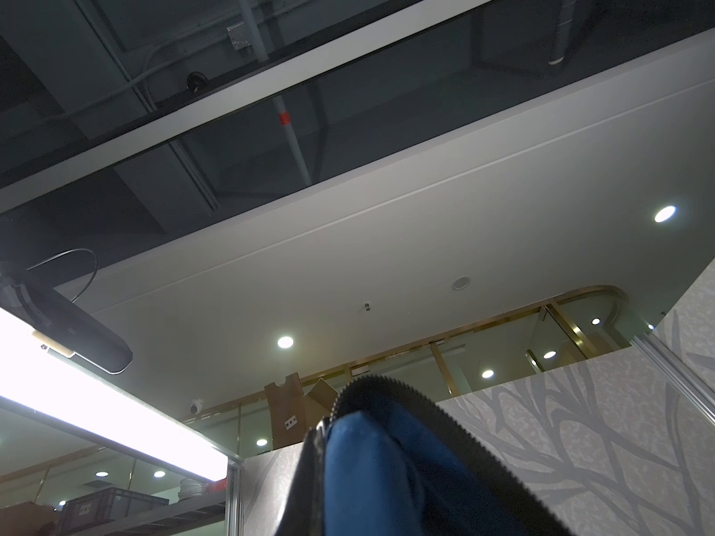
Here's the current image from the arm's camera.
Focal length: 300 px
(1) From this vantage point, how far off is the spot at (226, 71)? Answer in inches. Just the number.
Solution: 58.2
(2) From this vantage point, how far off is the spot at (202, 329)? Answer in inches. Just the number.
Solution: 79.3
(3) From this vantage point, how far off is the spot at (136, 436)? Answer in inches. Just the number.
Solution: 18.1
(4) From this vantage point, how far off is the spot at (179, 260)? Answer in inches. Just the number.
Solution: 63.1
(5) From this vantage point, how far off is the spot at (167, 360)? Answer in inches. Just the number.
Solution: 84.2
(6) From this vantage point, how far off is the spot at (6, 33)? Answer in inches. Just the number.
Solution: 43.7
